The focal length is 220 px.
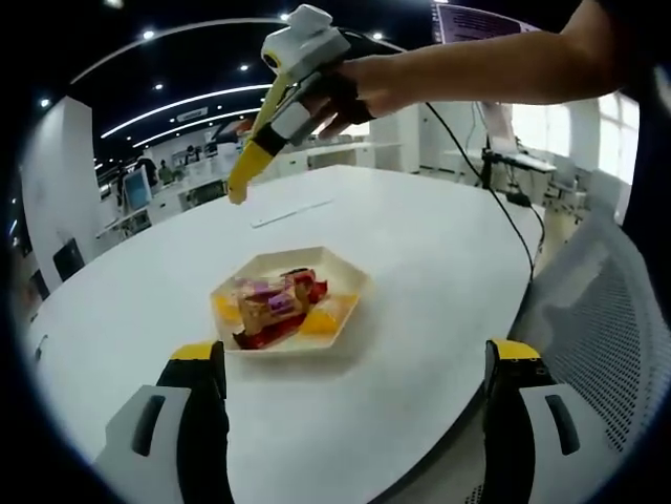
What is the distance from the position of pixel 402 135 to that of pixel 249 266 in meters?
4.469

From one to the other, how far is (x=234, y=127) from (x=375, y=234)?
7.007 meters

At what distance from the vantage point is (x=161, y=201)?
1.590 metres

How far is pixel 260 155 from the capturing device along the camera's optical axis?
0.580ft

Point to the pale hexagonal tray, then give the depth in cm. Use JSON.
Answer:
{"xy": [350, 279], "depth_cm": 31.1}

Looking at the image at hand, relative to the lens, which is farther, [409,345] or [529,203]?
[529,203]

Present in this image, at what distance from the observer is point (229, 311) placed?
9.89 inches

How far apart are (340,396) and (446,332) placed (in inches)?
5.48

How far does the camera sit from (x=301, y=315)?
0.251 m

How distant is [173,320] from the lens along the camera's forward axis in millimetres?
258

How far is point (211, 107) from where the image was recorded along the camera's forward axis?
14.015 ft

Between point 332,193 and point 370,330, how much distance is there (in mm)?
606

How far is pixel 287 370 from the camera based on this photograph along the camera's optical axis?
20.3 cm

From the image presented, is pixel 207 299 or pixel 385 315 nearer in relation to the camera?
pixel 385 315

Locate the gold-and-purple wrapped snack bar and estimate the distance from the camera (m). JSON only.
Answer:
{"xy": [268, 305], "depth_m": 0.231}

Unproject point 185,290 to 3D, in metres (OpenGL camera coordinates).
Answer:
(-0.311, -0.075, -0.329)

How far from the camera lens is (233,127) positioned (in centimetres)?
525.6

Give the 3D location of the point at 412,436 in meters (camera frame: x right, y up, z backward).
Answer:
(0.053, -0.156, -0.132)

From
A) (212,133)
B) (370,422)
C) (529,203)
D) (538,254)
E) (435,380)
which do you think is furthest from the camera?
(212,133)
